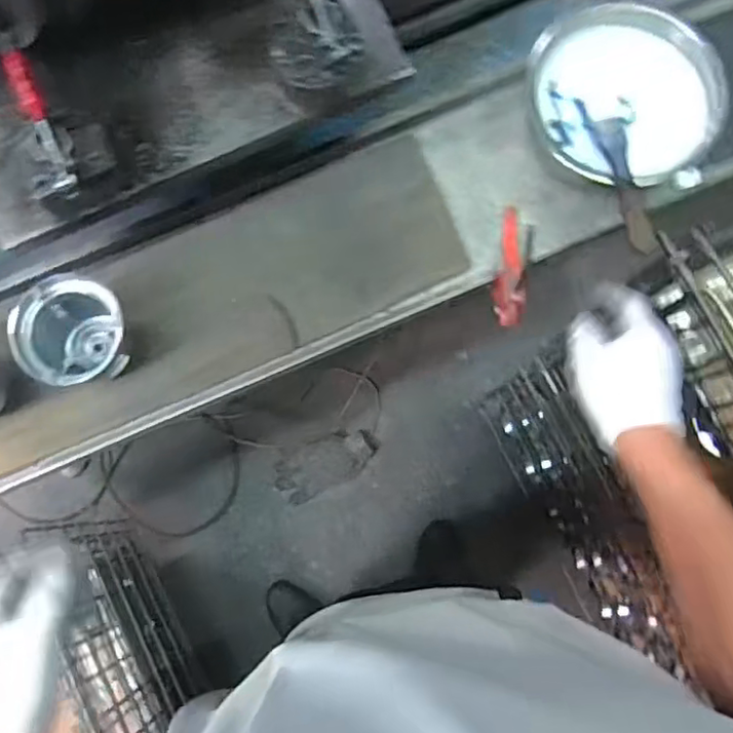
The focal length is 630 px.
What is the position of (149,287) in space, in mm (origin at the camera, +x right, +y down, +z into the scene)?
(-211, -73, 605)

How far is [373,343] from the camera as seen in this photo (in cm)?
138.1

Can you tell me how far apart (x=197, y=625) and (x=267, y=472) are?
343 mm

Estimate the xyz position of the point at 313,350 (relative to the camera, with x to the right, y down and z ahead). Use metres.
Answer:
(-0.053, -0.013, 0.609)

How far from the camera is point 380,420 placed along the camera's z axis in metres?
1.378

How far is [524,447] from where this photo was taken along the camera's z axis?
3.973ft

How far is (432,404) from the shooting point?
1403 mm

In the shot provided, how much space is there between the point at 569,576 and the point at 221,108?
1053 mm

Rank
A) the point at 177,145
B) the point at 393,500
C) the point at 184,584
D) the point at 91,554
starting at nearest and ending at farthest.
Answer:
the point at 177,145 < the point at 91,554 < the point at 184,584 < the point at 393,500

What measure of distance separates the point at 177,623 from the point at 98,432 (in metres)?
0.680

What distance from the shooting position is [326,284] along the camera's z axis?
60.9 centimetres

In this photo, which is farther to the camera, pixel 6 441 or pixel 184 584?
pixel 184 584

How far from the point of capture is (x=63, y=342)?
576mm

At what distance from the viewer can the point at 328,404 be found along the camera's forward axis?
1374 mm

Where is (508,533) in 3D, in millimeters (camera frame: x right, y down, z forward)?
(285, 345, 1291)

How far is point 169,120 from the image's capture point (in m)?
0.516

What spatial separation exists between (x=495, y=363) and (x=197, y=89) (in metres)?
0.997

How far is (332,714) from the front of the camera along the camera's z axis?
31.3 centimetres

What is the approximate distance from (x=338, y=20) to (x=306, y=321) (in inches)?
9.92

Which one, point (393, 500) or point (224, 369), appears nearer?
point (224, 369)

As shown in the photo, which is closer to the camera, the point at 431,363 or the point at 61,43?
the point at 61,43

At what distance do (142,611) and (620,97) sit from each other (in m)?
0.991

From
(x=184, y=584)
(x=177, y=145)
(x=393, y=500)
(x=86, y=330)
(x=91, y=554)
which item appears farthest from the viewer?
(x=393, y=500)
